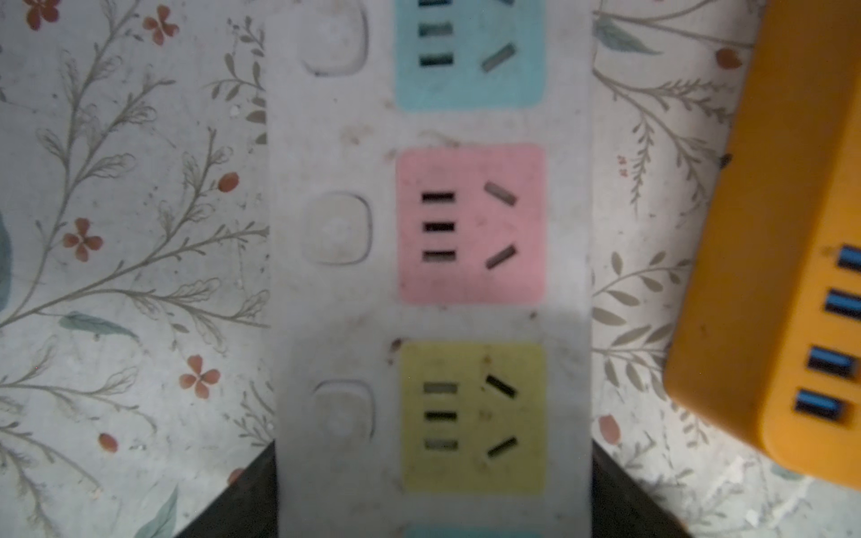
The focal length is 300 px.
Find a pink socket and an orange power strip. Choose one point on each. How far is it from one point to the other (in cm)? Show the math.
Pink socket: at (471, 193), depth: about 6.9 cm
Orange power strip: at (763, 368), depth: about 7.0 cm
Difference in the image plane: about 7.8 cm
Depth difference = 7.0 - 6.9 = 0.1 cm
Total distance = sqrt(difference in the image plane^2 + depth difference^2) = sqrt(7.8^2 + 0.1^2) = 7.8 cm
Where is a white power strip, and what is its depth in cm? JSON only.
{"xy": [428, 107], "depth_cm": 6.9}
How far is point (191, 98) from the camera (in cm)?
10.4
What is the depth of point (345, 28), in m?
0.070
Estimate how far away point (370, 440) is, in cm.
7.2
